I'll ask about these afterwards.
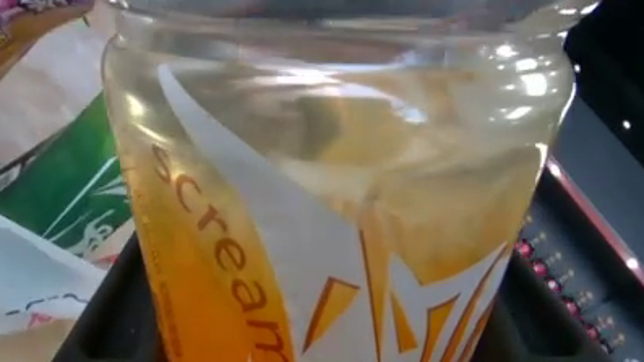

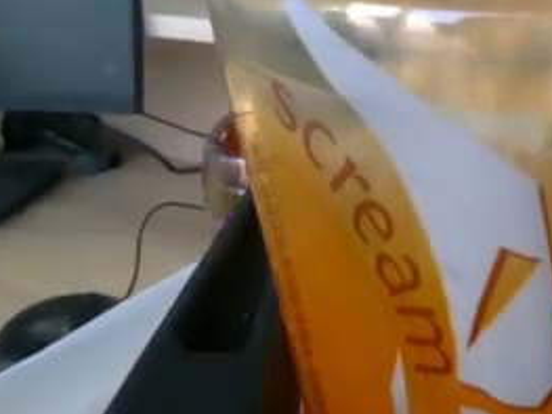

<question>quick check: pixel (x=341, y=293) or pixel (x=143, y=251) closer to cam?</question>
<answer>pixel (x=341, y=293)</answer>
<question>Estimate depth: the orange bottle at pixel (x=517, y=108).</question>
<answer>5.8cm</answer>
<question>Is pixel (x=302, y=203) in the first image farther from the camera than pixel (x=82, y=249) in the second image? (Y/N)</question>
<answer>N</answer>
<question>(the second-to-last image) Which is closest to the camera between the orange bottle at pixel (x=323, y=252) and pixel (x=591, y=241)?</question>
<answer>the orange bottle at pixel (x=323, y=252)</answer>
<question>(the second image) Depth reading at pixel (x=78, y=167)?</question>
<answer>73.9cm</answer>
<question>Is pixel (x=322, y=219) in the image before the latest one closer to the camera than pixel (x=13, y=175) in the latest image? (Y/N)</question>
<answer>Y</answer>
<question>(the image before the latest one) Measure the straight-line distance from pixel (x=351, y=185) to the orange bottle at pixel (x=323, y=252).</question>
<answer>0.9cm</answer>
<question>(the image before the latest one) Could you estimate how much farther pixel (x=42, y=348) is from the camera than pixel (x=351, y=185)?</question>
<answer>21.5cm</answer>
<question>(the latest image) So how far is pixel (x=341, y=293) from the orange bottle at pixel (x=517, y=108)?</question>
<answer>2.8cm</answer>
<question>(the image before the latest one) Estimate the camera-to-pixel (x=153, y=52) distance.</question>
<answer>6.6cm</answer>
